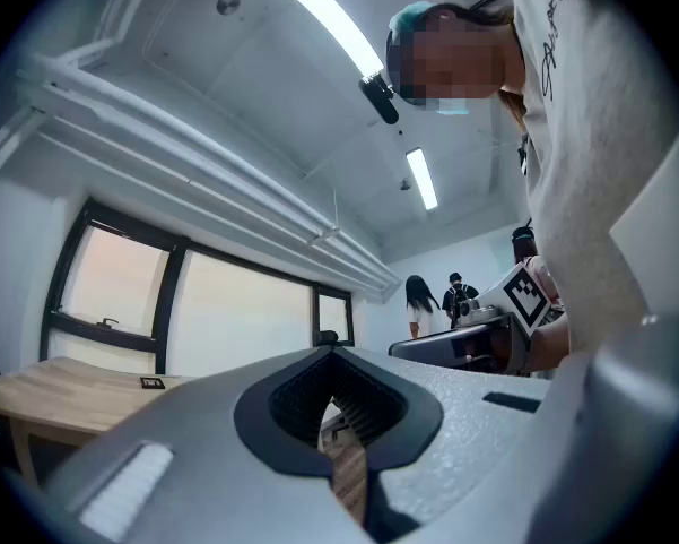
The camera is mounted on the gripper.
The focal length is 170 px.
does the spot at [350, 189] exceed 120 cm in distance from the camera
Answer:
yes
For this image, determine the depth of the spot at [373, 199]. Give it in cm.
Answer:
298.9 cm
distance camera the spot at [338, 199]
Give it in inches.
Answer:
114.7 in
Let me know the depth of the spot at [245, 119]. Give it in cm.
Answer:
146.8 cm
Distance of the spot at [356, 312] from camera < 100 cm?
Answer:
no
